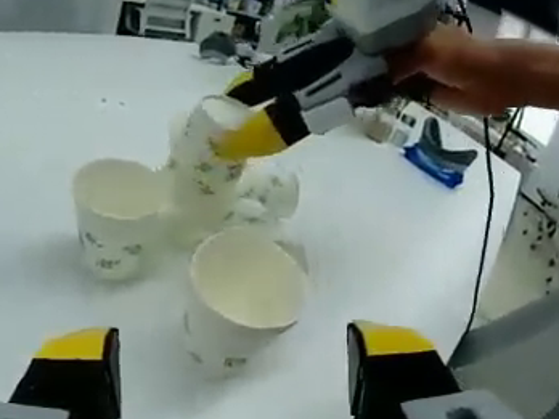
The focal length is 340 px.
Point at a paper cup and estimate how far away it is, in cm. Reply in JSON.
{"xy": [119, 195], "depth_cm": 25.0}
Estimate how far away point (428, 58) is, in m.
0.192
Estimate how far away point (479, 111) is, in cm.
21.4
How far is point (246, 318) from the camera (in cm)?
17.4
